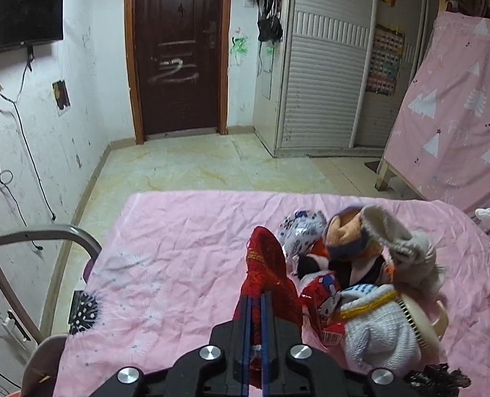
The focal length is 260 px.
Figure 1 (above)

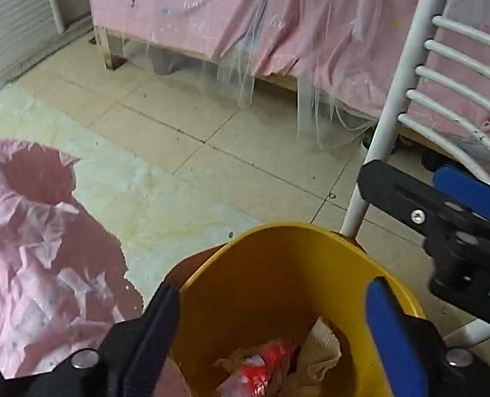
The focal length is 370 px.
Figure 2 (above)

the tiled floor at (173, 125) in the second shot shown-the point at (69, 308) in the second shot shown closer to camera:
The point at (69, 308) in the second shot shown.
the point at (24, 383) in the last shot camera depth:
67 millimetres.
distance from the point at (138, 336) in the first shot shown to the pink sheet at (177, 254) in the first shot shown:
103 millimetres.
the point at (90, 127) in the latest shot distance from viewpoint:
1437 millimetres.
